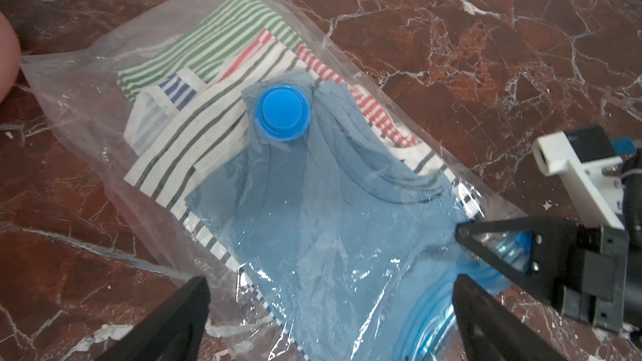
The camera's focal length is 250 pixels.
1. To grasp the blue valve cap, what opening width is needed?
2.2 inches.
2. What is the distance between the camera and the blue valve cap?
9.5 inches.
